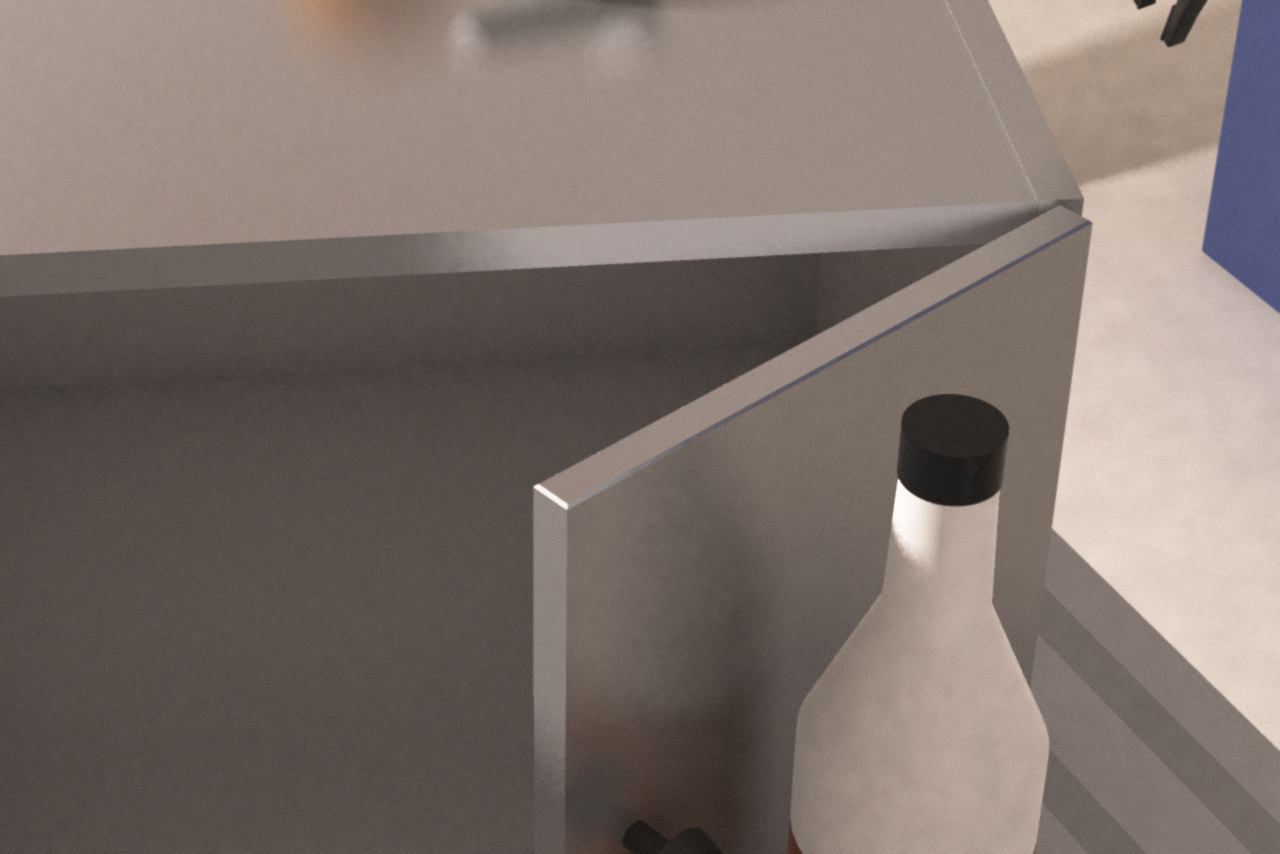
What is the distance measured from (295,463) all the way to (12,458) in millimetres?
123

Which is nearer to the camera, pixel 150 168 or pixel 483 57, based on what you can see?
pixel 150 168

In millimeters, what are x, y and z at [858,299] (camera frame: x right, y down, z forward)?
(93, -54, 1224)

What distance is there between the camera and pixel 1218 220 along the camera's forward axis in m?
2.62

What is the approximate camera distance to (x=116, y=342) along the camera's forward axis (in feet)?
4.21

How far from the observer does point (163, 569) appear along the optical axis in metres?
1.19

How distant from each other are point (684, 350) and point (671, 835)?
1.488 feet

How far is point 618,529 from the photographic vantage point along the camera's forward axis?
80.9cm

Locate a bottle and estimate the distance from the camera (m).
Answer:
(927, 673), 0.823 m

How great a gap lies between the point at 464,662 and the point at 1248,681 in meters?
1.16

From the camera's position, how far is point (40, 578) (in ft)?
3.88

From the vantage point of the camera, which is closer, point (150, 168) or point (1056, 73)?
point (150, 168)

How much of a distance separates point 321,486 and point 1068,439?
128.3 cm

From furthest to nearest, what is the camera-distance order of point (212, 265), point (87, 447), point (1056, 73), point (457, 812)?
point (1056, 73), point (87, 447), point (457, 812), point (212, 265)

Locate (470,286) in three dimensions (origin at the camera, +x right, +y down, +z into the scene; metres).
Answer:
(-0.076, -0.063, 1.291)

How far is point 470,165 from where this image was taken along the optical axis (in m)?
0.93

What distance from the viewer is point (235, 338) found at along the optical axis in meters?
1.29

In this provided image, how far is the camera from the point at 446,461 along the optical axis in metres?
1.25
